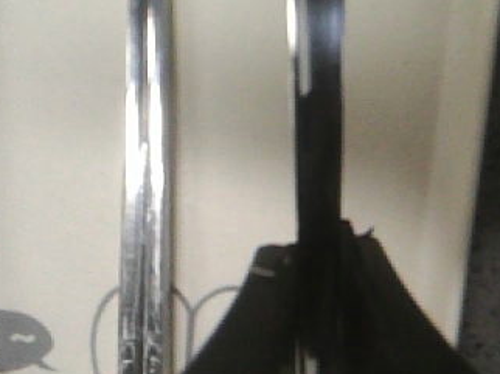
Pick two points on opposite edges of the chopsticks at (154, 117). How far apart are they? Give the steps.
True size ~ 1.1 cm
Opposite edges: (126, 117), (174, 117)
Apparent size = 174 - 126 = 48 px
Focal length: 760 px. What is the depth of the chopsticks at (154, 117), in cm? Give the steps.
Distance = focal length * true size / apparent size = 760 * 1.1 / 48 = 17.4 cm
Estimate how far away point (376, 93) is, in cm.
17.8
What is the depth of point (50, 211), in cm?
18.6
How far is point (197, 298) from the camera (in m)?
0.189
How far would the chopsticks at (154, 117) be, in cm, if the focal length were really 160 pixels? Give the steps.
Distance = focal length * true size / apparent size = 160 * 1.1 / 48 = 3.7 cm
